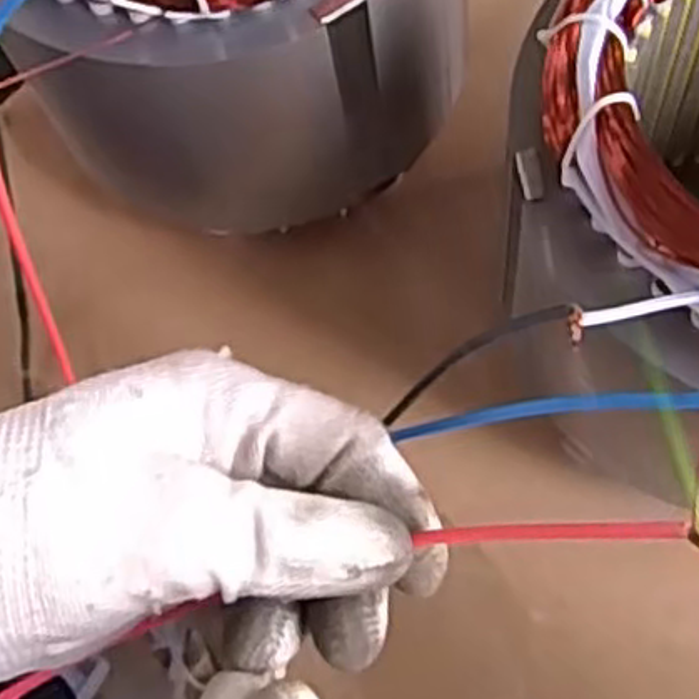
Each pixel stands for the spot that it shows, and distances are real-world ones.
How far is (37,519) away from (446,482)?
186mm

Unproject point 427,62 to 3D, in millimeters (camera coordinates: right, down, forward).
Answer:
(26, -93, 350)

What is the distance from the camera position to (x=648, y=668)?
356mm

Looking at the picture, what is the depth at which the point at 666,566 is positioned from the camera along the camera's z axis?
35.8cm

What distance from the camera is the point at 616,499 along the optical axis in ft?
1.191

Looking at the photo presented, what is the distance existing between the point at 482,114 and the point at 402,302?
84mm

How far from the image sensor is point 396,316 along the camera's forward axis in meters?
0.408

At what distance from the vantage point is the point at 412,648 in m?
0.390

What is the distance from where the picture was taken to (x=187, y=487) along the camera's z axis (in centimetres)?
23.2

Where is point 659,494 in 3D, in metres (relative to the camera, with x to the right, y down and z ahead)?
(0.102, 0.047, 0.358)

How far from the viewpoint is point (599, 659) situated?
362 mm

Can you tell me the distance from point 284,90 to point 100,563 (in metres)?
0.148

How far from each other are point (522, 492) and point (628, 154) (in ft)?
0.546

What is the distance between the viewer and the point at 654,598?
35.7 centimetres

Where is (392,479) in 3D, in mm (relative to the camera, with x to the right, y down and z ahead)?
(11, 29, 257)

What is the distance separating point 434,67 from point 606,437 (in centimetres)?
13.6

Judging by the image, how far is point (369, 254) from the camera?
415 mm

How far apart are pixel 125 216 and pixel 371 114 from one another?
0.130 m
